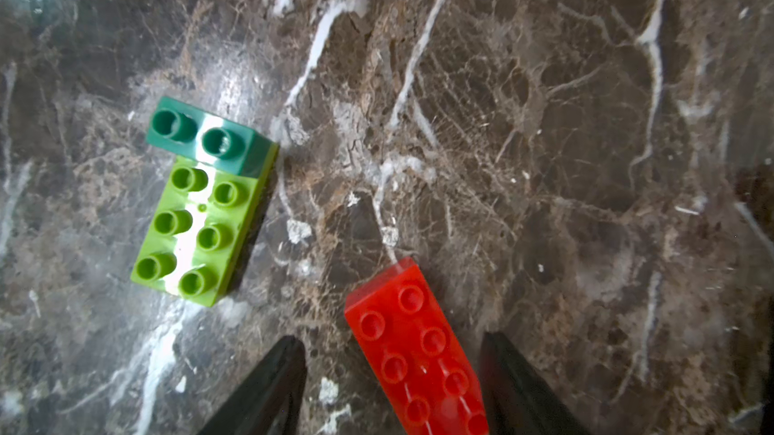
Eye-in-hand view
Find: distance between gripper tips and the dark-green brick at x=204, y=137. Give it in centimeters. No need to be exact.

9 cm

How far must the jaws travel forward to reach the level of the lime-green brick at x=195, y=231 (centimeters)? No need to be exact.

3 cm

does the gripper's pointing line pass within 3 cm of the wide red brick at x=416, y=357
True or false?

true

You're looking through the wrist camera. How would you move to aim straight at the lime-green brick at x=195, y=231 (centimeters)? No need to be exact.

left 8 cm, then up 2 cm

